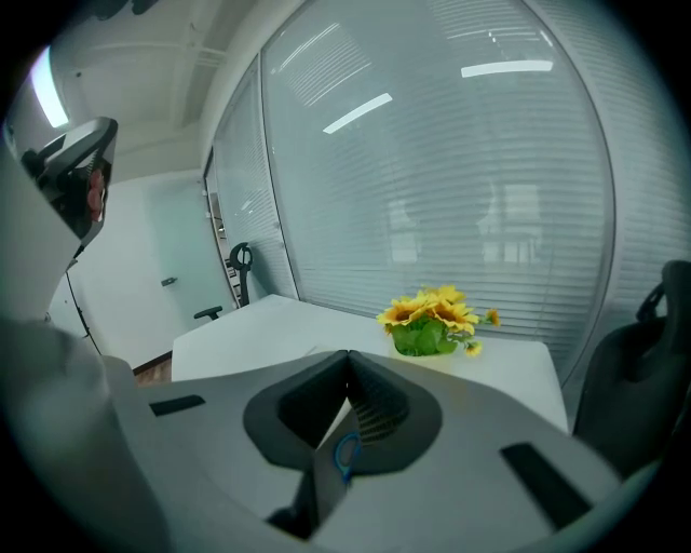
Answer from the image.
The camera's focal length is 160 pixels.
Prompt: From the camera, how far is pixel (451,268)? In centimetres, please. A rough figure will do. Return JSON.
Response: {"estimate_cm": 35}

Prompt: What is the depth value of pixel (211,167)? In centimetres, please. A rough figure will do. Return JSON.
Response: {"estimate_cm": 142}

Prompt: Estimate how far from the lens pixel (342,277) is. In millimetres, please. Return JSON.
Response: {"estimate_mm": 573}

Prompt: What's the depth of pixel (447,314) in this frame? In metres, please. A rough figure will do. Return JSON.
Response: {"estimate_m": 0.23}

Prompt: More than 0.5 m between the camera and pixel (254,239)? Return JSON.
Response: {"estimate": true}

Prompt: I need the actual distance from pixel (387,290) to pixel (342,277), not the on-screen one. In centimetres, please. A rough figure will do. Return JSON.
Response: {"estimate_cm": 17}

